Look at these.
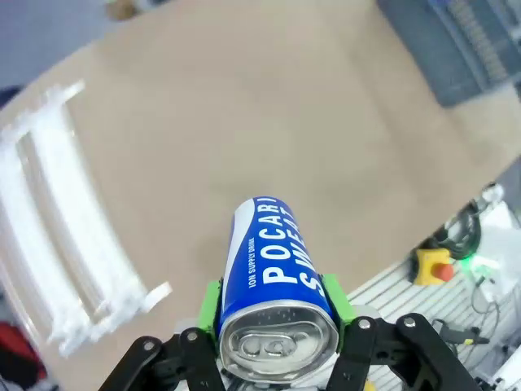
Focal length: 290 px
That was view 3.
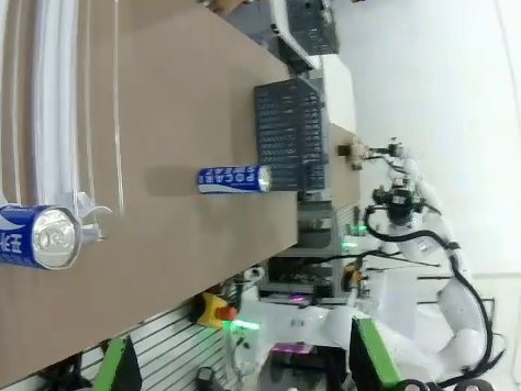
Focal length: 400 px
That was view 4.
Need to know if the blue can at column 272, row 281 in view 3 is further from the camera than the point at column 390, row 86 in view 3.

no

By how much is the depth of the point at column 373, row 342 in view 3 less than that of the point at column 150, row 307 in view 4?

50.8 centimetres

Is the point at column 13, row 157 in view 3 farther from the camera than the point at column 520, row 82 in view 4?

no

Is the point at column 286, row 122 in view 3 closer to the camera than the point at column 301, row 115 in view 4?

yes

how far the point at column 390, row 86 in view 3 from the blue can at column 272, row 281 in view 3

48.1 centimetres

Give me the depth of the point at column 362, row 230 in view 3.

45.3 centimetres

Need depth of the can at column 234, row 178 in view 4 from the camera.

72.4 centimetres

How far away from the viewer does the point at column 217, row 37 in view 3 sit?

42.5 centimetres

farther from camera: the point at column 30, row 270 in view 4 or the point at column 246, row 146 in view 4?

the point at column 246, row 146 in view 4

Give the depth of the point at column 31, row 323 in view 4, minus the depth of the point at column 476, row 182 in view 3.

-10.0 centimetres

